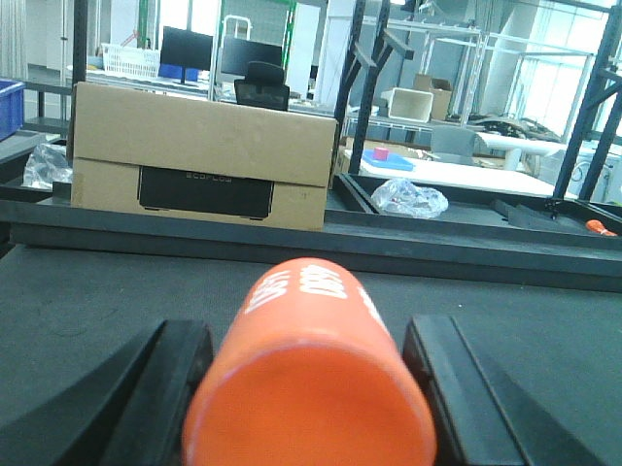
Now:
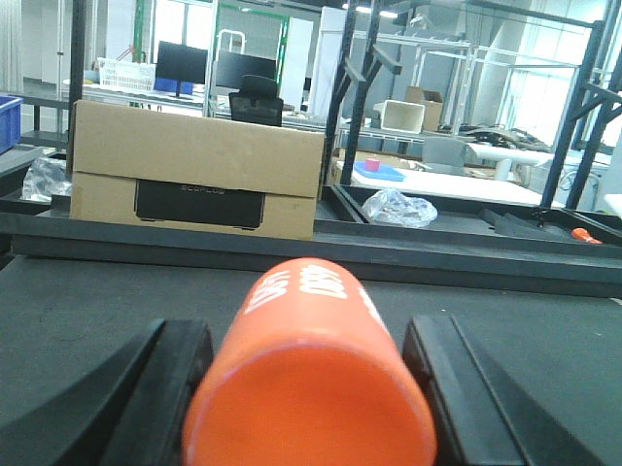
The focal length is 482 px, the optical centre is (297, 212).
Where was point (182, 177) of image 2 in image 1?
[187, 164]
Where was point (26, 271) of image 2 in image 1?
[26, 261]
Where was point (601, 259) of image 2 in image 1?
[617, 253]
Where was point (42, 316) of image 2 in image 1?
[41, 310]
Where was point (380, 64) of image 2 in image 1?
[391, 49]
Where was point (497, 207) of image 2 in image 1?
[508, 198]
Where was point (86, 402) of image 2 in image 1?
on the gripper
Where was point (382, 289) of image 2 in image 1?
[396, 283]
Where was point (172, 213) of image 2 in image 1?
[177, 201]
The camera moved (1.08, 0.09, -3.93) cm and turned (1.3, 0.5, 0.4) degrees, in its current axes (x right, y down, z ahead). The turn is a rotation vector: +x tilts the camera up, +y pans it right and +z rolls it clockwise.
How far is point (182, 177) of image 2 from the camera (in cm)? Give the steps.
Match in image 1: (187, 164)
Lens distortion: small
With the camera's turn undone = (187, 164) rotated by (-1.3, -0.5, -0.4) degrees = (182, 176)
Shift in y = 176 - 177 = -1 px, too small to triangulate
Depth ≈ 90.2 cm
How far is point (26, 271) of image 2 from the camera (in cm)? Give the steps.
Match in image 1: (26, 261)
Lens distortion: small
With the camera's turn undone = (26, 261) rotated by (-1.3, -0.5, -0.4) degrees = (20, 274)
Shift in x = 20 - 26 = -6 px, too small to triangulate
Depth ≈ 83.7 cm
